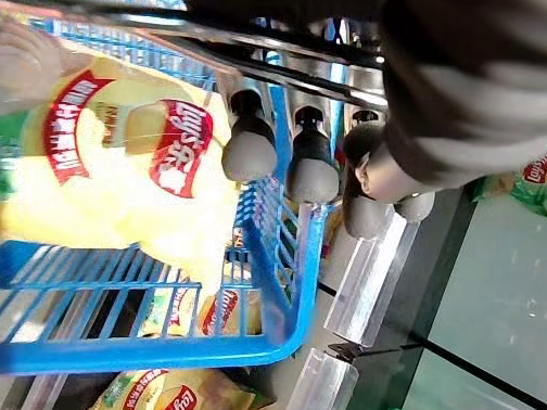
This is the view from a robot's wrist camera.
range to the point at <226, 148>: 0.108 m
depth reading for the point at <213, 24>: 0.084 m
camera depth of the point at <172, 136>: 0.194 m
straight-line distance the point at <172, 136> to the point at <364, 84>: 0.125 m
